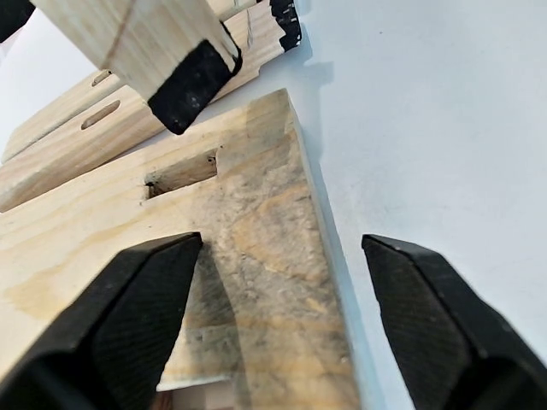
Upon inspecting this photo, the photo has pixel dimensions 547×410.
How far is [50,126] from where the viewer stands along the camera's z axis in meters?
0.200

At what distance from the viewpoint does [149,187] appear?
12.2cm

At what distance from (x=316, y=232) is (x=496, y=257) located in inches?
2.85

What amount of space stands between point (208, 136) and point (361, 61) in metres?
0.107

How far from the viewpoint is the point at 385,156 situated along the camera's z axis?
0.421 ft

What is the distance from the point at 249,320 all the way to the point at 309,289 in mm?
23

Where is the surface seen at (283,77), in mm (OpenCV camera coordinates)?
(3, -98, 173)

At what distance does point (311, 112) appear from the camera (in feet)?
0.505

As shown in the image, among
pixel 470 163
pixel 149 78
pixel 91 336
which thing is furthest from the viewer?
pixel 470 163

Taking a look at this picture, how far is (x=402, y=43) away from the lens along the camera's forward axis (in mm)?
152

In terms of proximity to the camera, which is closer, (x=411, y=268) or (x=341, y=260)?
(x=411, y=268)

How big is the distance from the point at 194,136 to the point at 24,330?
11.4 centimetres

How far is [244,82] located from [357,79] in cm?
7.6

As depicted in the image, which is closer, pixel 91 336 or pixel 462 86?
pixel 91 336

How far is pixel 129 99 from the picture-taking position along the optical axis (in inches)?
6.89

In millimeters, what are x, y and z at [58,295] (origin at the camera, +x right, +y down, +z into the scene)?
(-96, 31, 113)

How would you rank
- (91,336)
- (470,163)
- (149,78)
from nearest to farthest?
(91,336) → (149,78) → (470,163)

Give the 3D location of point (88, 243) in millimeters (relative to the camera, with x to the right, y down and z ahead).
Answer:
(-87, 9, 119)

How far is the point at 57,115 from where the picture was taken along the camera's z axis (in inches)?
7.96

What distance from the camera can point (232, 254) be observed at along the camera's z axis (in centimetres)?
9.5

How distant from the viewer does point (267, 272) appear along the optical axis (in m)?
0.088

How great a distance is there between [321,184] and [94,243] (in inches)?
4.38

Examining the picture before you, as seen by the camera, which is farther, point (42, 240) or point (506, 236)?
point (42, 240)
